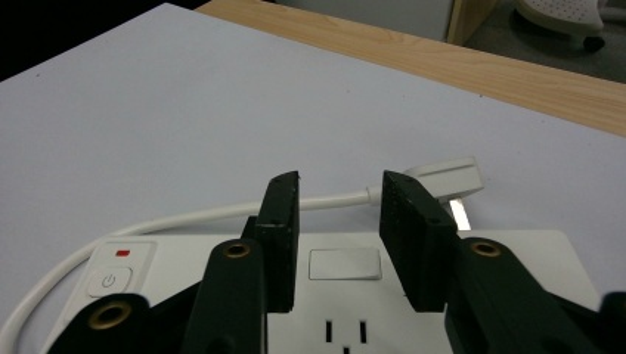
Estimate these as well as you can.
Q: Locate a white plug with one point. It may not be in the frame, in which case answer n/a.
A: column 446, row 177
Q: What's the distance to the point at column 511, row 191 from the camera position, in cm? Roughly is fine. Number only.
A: 18
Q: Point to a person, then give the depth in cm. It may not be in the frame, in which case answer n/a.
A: n/a
